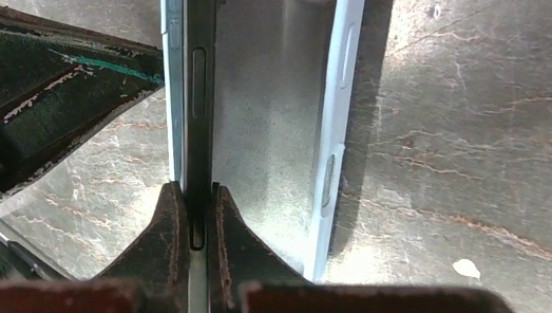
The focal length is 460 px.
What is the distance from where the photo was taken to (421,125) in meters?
0.140

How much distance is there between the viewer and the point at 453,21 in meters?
0.125

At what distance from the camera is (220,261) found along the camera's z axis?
86 millimetres

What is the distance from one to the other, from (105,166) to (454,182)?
7.10 inches

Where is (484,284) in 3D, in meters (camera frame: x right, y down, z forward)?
(0.062, 0.039, 0.149)

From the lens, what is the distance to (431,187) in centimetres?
14.6

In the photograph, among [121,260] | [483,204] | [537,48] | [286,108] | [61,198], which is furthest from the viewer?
[61,198]

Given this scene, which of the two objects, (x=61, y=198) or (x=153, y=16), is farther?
(x=61, y=198)

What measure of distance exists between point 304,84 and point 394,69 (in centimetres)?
3.0

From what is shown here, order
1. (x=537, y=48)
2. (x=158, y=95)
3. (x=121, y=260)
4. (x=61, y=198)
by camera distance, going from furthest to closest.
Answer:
(x=61, y=198)
(x=158, y=95)
(x=537, y=48)
(x=121, y=260)

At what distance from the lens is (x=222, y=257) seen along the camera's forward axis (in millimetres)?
88

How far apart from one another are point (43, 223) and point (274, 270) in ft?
0.995

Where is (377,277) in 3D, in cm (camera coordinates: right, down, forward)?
(3.5, 4.3, 17.1)

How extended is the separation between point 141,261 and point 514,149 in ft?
0.331

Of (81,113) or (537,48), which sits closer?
(537,48)

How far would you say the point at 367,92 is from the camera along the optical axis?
0.476ft

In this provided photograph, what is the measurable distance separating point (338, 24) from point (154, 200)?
142 millimetres

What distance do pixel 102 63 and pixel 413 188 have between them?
0.378 ft

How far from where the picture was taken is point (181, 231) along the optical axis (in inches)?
3.96

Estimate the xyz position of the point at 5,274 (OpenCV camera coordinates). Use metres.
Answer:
(-0.249, 0.110, 0.391)

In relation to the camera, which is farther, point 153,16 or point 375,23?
point 153,16

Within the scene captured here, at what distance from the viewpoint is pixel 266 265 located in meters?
0.085

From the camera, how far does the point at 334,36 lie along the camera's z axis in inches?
5.25
